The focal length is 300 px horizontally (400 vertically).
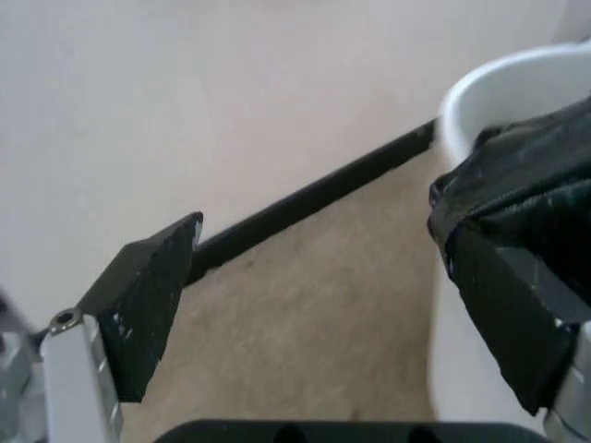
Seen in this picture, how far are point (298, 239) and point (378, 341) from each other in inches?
8.53

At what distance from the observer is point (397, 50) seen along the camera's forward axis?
58.2 centimetres

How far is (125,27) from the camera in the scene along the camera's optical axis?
370 mm

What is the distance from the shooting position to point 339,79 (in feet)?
1.792

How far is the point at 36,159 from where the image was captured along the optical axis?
0.379 meters

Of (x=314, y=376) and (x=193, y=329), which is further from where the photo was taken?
(x=193, y=329)

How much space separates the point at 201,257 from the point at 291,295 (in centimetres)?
17.4

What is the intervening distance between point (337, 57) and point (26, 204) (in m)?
0.494

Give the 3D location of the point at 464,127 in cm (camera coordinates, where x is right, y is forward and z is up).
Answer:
(15.4, 26.8, 6.4)

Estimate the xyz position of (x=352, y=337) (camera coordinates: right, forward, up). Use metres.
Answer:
(0.087, 0.446, -0.128)

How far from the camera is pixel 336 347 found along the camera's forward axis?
0.439m

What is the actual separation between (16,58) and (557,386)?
492 mm

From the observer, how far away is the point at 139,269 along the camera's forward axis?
3.46 inches

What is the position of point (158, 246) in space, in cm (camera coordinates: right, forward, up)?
(-4.4, 9.7, -0.6)

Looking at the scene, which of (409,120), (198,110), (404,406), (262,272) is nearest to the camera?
(404,406)

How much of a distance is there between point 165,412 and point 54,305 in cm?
22.4

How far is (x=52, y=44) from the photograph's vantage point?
1.131 ft

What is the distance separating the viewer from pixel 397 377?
0.402m

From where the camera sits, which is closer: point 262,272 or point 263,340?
point 263,340

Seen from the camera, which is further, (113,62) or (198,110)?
(198,110)

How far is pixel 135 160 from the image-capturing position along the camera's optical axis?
43.5cm

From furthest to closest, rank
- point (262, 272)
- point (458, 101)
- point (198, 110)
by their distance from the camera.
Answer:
point (262, 272) > point (198, 110) > point (458, 101)

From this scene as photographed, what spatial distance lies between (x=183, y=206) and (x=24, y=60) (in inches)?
9.20
